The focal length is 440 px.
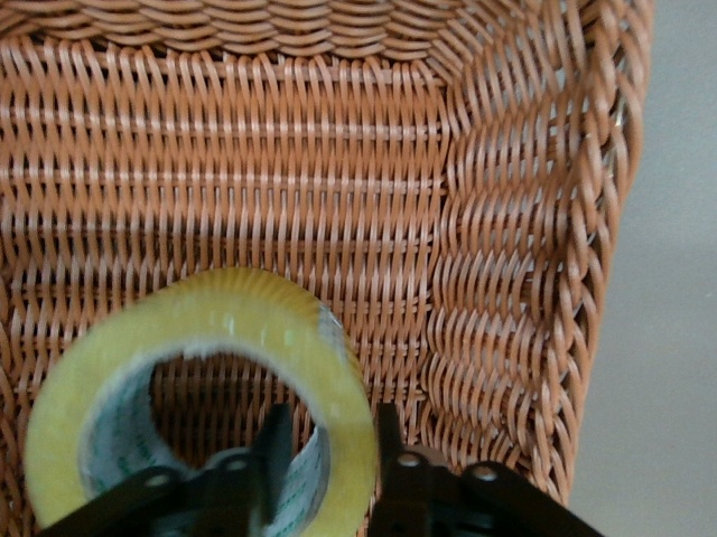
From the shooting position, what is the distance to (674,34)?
0.176 metres

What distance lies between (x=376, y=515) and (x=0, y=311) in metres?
0.167

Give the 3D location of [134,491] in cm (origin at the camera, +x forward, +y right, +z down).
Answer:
(10.4, -5.5, 5.4)

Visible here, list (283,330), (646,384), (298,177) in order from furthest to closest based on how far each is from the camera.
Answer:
(646,384) → (298,177) → (283,330)

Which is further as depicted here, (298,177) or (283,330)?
(298,177)

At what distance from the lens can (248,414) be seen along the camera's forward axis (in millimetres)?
188

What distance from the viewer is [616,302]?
194 mm

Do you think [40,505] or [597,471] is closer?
[40,505]

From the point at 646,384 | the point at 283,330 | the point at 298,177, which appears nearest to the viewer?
the point at 283,330

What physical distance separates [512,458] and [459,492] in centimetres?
4.7

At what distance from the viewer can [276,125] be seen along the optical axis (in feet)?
0.537

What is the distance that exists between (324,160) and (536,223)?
0.081m

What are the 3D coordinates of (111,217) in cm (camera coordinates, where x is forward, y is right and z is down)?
(16.7, -9.7, -2.0)

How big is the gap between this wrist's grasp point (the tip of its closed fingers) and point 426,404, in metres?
0.045

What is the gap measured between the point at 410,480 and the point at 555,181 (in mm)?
96

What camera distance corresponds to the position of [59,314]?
171 millimetres

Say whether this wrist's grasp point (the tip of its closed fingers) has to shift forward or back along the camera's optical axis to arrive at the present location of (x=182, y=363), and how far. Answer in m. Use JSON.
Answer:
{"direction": "forward", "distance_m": 0.019}

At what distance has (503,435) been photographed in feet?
0.499

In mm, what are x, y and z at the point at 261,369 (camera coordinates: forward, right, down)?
(186, -43, 43)

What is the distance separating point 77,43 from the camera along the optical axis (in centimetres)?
15.3

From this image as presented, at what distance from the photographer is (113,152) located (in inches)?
6.42

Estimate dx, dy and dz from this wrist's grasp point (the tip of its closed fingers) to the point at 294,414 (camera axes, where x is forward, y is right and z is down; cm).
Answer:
(2.2, -1.8, 0.2)

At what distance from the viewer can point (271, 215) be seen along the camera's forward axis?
0.170m

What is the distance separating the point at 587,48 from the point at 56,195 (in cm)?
18.8

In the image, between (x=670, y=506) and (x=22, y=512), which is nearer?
(x=22, y=512)

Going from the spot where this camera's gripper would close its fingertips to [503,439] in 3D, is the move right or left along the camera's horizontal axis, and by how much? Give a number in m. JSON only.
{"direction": "right", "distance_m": 0.061}

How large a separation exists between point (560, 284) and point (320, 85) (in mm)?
111
